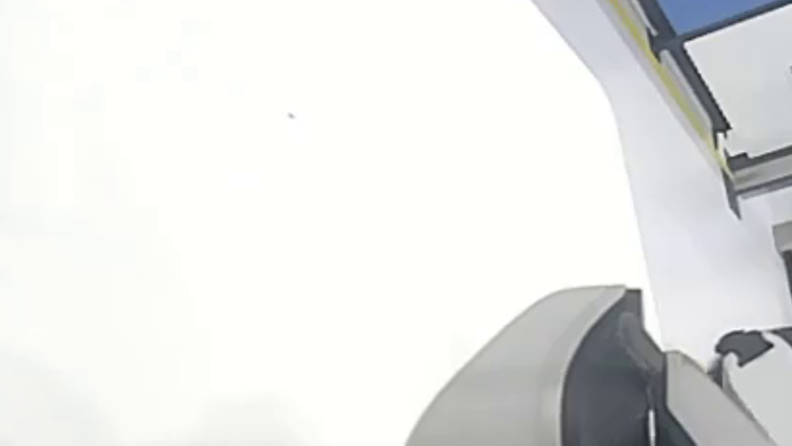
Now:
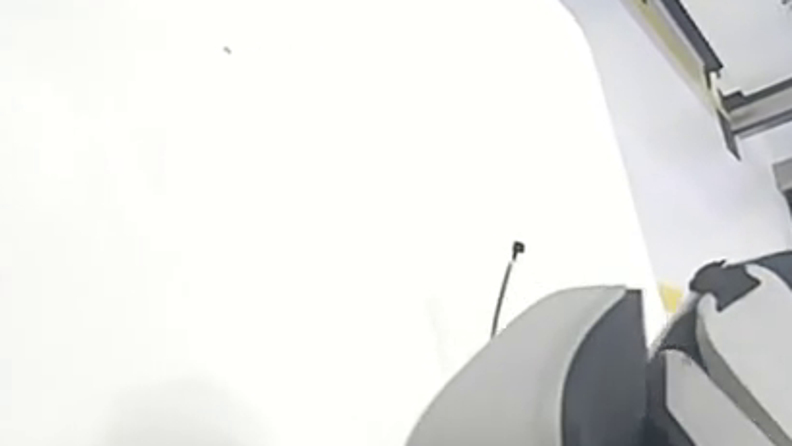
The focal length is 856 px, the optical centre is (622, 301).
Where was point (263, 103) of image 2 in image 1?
[314, 163]
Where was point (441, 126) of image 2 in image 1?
[471, 187]
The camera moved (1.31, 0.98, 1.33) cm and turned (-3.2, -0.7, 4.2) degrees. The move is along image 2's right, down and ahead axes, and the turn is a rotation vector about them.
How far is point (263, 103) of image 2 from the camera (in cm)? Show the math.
Match in image 1: (314, 163)
Lens distortion: small
Without the rotation = (314, 163) rotated by (3.2, 0.7, -4.2) degrees = (312, 137)
Disparity in x = 312 - 263 = 49 px
Pixels from centre = 312 - 622 = -310 px
Depth = (focal length · move right - pixels from centre · move ahead) / disparity = (856 · 1.31 - (-310) · 1.33) / 49 = (1121.36 - (-412.3)) / 49 = 1533.66 / 49 = 31.3 cm
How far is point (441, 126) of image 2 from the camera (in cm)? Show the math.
Match in image 1: (471, 187)
Lens distortion: small
Without the rotation = (471, 187) rotated by (3.2, 0.7, -4.2) degrees = (471, 149)
Disparity in x = 471 - 441 = 30 px
Pixels from centre = 471 - 622 = -151 px
Depth = (focal length · move right - pixels from centre · move ahead) / disparity = (856 · 1.31 - (-151) · 1.33) / 30 = (1121.36 - (-200.83)) / 30 = 1322.19 / 30 = 44.1 cm
